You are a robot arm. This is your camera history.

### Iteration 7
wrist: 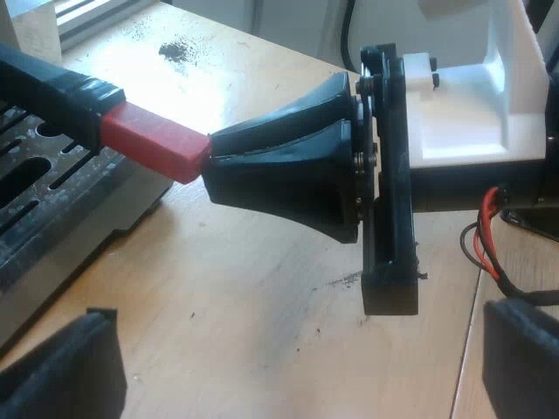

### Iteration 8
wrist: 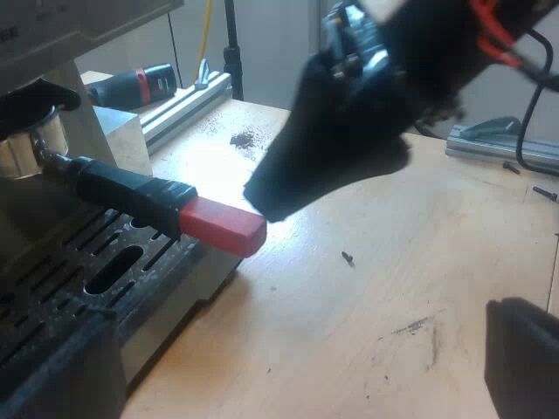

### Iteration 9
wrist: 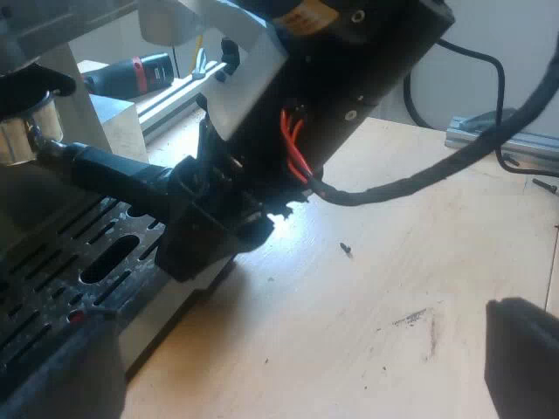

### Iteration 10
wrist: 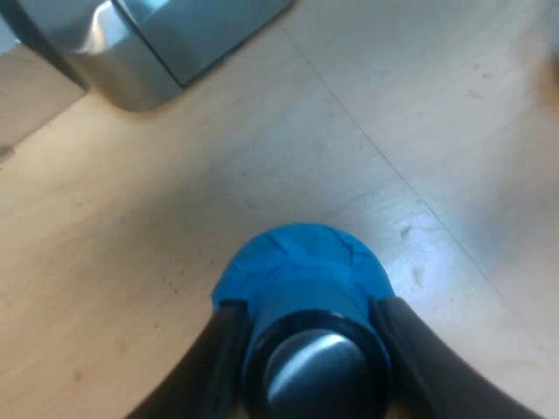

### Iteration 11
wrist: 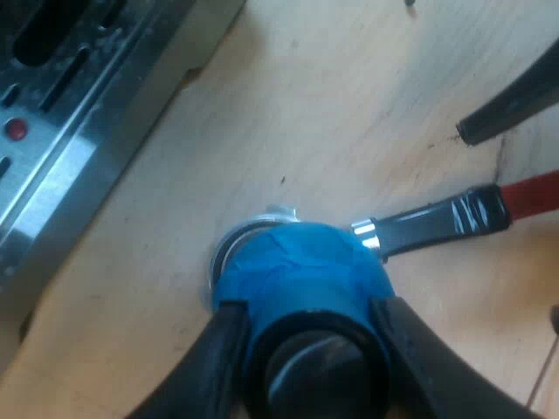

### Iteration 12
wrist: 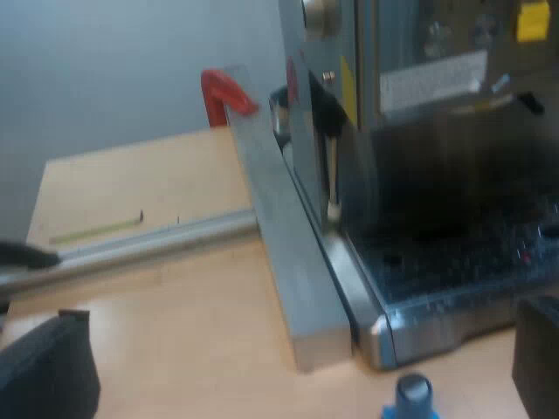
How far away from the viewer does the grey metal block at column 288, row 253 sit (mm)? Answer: 516
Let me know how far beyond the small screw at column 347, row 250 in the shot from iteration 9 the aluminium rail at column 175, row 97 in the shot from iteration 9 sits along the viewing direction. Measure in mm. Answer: 201
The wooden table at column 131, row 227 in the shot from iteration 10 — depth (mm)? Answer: 206
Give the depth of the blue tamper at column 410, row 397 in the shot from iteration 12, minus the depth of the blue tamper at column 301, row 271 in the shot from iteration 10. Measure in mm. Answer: 243
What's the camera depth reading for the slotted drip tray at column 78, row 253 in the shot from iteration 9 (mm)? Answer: 398
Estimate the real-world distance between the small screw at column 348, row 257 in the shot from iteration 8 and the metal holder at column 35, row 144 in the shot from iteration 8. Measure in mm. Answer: 279
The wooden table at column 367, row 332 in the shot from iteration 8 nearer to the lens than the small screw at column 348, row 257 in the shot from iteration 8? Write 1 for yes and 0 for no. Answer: 1
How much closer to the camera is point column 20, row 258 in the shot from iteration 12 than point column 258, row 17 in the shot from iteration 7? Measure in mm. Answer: 862
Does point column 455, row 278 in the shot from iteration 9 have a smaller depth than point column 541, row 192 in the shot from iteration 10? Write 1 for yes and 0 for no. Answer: 0
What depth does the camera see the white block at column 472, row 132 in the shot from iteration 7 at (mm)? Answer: 211
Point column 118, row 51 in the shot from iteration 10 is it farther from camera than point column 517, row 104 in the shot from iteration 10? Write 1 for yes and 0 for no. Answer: 0
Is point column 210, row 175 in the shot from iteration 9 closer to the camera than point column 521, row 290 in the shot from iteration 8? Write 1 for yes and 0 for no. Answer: 1
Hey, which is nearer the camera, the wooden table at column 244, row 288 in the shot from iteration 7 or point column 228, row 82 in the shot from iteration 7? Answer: wooden table at column 244, row 288 in the shot from iteration 7
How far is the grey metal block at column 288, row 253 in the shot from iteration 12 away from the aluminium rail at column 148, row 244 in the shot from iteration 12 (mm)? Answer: 172
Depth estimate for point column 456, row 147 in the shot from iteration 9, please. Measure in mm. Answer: 626
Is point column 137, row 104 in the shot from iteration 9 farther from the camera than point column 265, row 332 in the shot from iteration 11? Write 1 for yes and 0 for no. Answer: 1
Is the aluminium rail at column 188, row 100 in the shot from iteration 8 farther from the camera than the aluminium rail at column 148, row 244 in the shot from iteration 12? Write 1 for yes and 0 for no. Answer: 1
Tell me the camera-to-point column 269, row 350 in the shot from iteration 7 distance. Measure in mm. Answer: 344
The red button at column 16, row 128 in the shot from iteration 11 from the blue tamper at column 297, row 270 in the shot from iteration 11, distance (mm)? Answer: 178
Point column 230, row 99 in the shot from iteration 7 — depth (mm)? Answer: 547
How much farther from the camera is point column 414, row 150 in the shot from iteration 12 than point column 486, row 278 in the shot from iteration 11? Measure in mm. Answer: 193
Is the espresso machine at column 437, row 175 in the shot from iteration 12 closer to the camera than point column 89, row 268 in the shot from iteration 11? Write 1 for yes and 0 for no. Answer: 0
